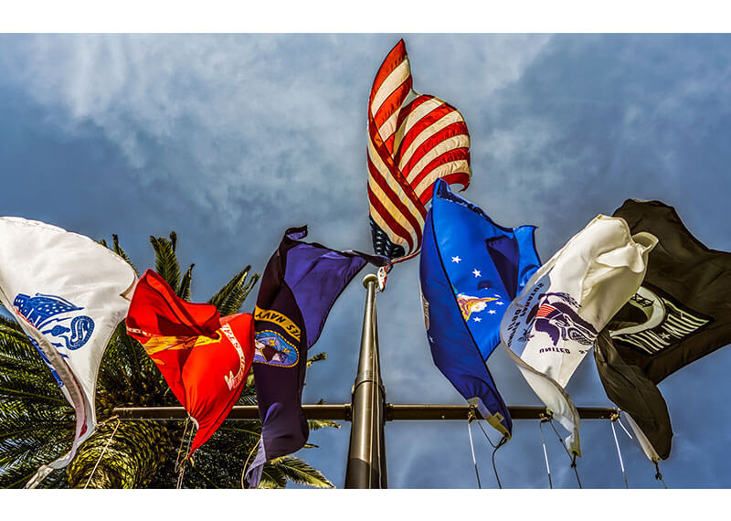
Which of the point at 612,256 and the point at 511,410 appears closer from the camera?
the point at 612,256

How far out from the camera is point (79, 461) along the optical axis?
841cm

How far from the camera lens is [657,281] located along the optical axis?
523cm

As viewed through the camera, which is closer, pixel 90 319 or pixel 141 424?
pixel 90 319

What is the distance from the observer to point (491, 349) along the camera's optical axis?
486 cm

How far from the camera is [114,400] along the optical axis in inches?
401

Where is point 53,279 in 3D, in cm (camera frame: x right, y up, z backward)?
(-329, -20, -560)

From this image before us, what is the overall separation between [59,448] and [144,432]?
2.01 meters

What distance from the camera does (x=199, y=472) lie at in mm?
10906

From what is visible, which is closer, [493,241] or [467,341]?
[467,341]

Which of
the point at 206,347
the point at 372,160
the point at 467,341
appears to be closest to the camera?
the point at 467,341

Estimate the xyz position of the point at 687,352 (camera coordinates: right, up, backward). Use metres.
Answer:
(3.15, -0.90, -5.20)

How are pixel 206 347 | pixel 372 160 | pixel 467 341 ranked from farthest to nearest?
pixel 372 160 → pixel 206 347 → pixel 467 341

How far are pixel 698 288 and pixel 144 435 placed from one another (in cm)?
861

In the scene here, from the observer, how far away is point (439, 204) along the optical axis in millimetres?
5758

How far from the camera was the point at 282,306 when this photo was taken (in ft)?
17.2

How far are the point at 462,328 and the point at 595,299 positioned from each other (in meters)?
1.21

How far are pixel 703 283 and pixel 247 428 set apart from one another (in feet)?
28.3

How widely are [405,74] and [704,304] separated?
556 cm

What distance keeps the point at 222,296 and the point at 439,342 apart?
8.09 metres

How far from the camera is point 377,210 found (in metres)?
8.11

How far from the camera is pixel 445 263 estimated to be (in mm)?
5254

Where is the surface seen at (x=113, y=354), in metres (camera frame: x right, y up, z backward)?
(-5.02, -1.87, -10.59)
